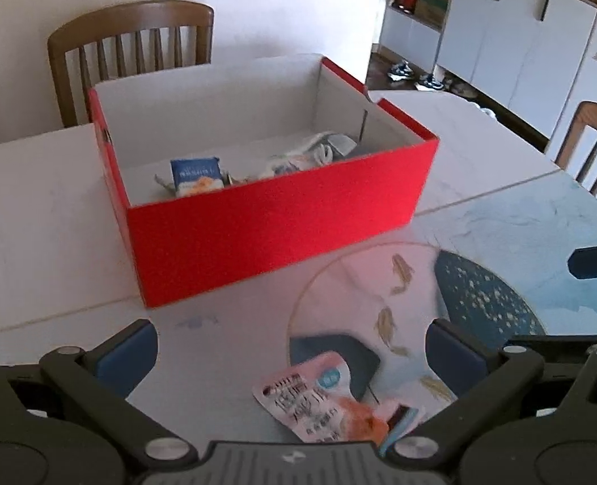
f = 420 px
pixel 365,304–pixel 562,97 distance (metres) = 2.16
pixel 242,344-pixel 562,97 closer to camera = pixel 242,344
pixel 365,304 range from camera (metres) = 0.36
depth to pixel 488,59 (metres) = 2.21
